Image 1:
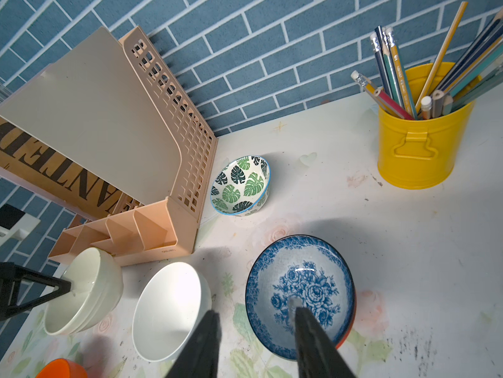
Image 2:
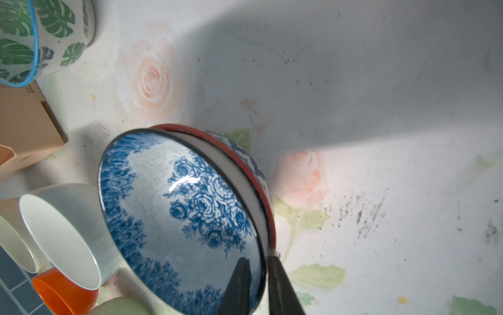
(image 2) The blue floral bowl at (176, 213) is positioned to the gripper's left.
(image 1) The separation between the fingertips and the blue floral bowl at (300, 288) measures 19.4 cm.
